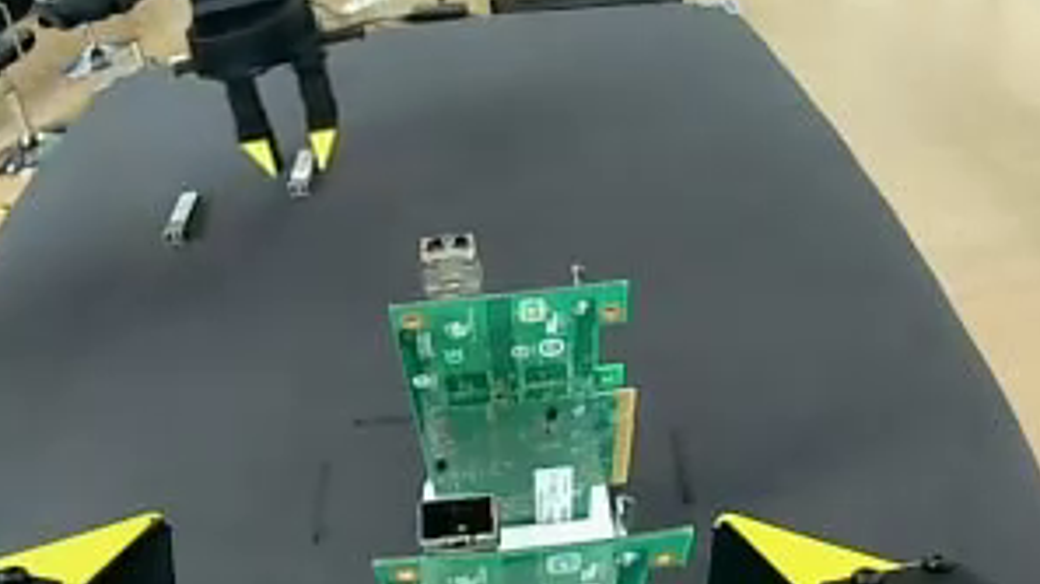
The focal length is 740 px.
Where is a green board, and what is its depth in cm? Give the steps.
Position in the image: (509, 382)
Opposite edges: (419, 419), (614, 397)
Size in pixels = sqrt((614 - 419)**2 + (419 - 397)**2) = 196 px
Actual size ~ 6.0 cm
Depth = focal length * actual size / size in pixels = 740 * 6.0 / 196 = 22.7 cm
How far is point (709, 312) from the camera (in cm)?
38.2
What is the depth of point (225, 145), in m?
0.583
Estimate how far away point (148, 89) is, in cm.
70.7
